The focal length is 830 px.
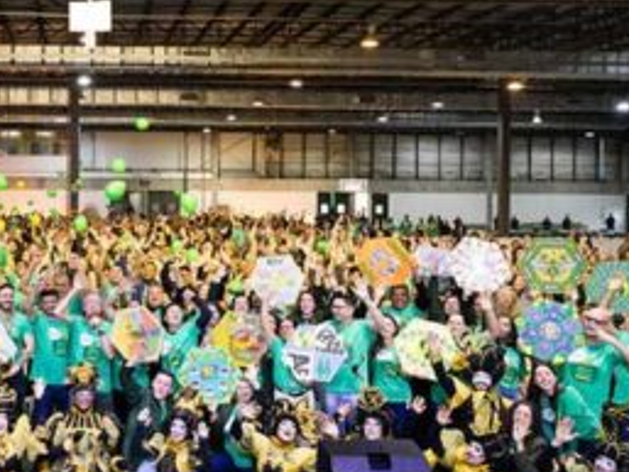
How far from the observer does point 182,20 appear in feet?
58.2

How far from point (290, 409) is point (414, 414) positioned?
83.4 inches

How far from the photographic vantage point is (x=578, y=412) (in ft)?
23.2

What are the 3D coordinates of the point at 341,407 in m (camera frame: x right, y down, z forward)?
(0.15, 1.34, 6.90)

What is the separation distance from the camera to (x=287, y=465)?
559 cm

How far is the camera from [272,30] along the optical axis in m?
19.5

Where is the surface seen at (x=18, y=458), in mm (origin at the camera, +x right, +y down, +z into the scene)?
(-2283, 1736, 6176)

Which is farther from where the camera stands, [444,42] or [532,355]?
[444,42]

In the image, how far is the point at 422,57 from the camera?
19997 millimetres

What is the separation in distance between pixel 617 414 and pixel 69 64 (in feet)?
48.8

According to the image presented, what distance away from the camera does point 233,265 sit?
12.8 meters

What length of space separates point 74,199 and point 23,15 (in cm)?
675

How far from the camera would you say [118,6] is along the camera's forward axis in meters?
15.8

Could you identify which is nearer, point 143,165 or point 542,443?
point 542,443

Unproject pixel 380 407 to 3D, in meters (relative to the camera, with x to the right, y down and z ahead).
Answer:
(0.45, 1.33, 6.97)

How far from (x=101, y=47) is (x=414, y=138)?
27113mm

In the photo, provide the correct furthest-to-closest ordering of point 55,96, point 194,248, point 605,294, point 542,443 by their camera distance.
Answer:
point 55,96 > point 194,248 > point 605,294 > point 542,443

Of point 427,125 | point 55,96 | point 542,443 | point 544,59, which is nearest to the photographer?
point 542,443

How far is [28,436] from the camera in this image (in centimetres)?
626

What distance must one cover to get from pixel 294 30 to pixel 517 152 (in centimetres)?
2818

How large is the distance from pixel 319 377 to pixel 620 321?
2.53 meters

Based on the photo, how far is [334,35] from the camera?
20.2 m
